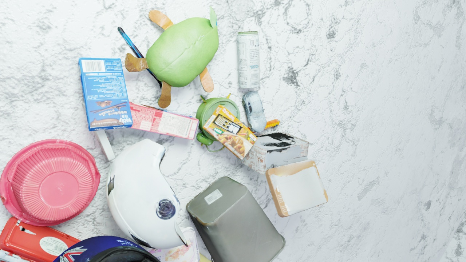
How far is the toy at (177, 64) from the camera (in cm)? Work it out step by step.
Endpoints: (161, 12), (161, 108)
True size ≈ 22.2 cm
Size in the image = 108 - 12 = 96 px
Focal length ≈ 330 px
Depth = focal length * true size / size in the image = 330 * 22.2 / 96 = 76.3 cm
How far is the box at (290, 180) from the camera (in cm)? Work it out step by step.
Endpoints: (266, 133), (295, 213)
True size ≈ 24.1 cm
Size in the image = sqrt((295 - 266)^2 + (213 - 133)^2) = 85 px
Depth = focal length * true size / size in the image = 330 * 24.1 / 85 = 93.6 cm
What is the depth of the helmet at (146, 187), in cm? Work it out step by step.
Endpoints: (138, 141), (168, 249)
True size ≈ 25.0 cm
Size in the image = sqrt((168 - 138)^2 + (249 - 141)^2) = 112 px
Depth = focal length * true size / size in the image = 330 * 25.0 / 112 = 73.7 cm
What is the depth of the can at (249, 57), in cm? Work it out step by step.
Endpoints: (247, 31), (248, 89)
True size ≈ 15.6 cm
Size in the image = sqrt((248 - 247)^2 + (89 - 31)^2) = 58 px
Depth = focal length * true size / size in the image = 330 * 15.6 / 58 = 88.8 cm
